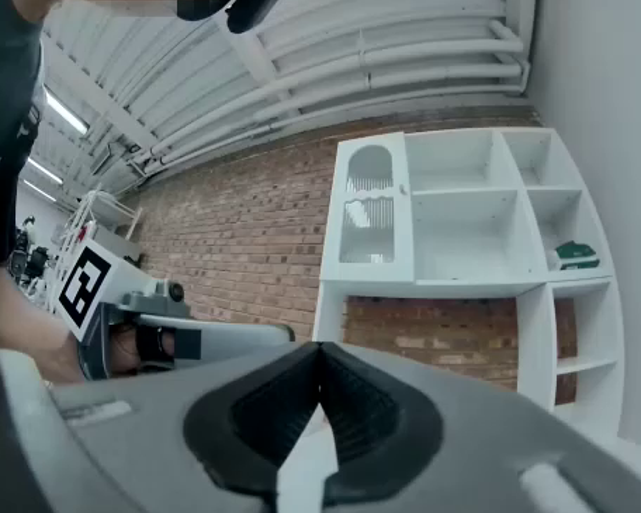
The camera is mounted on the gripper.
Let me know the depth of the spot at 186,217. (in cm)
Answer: It's about 186.0cm away.
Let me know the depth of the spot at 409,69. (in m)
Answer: It's 1.070m away.
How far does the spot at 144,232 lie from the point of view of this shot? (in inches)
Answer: The spot at 144,232 sits about 85.0in away.
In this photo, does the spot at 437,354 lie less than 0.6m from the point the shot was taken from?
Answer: No.
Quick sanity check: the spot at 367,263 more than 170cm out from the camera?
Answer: No.
